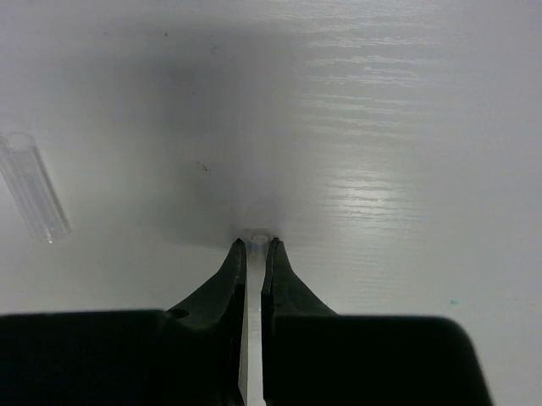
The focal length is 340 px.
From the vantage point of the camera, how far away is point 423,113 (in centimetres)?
12.6

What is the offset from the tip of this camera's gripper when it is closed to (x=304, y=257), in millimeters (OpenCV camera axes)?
(20, 5, 6)

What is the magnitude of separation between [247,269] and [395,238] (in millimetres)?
78

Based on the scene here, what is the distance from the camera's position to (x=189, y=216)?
14.4cm

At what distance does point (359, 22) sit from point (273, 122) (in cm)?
4.4

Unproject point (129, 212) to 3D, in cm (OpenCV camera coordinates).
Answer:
(-6.1, 0.3, 14.2)

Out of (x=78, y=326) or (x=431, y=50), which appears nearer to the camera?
(x=78, y=326)

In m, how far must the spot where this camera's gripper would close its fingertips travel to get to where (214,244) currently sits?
0.021

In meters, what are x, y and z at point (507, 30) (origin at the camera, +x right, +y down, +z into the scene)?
(0.080, -0.060, 0.113)

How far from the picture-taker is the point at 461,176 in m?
0.138

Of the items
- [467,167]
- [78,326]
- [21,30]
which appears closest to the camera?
[78,326]

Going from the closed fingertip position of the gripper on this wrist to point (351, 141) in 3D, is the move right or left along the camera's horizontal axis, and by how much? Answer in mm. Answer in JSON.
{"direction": "right", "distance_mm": 36}

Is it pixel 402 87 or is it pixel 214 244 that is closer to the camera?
pixel 402 87

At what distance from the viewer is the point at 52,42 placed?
0.112m

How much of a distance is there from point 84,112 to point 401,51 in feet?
0.382

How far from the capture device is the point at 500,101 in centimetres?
12.4

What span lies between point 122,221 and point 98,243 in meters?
0.017

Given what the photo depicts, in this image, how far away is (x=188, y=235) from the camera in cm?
14.8

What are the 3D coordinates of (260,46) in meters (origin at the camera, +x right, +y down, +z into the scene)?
(-0.004, -0.055, 0.114)

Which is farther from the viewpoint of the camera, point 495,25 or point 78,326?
point 495,25

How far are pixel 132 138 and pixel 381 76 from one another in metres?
0.095

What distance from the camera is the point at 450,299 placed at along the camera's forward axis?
0.169m

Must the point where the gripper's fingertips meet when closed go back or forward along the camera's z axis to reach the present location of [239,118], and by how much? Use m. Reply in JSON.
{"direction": "back", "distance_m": 0.024}

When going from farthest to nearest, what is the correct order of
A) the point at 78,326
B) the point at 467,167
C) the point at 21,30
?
1. the point at 467,167
2. the point at 21,30
3. the point at 78,326

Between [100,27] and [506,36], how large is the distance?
13.8cm

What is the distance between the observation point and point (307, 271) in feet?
0.521

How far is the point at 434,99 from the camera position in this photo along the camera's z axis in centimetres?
12.3
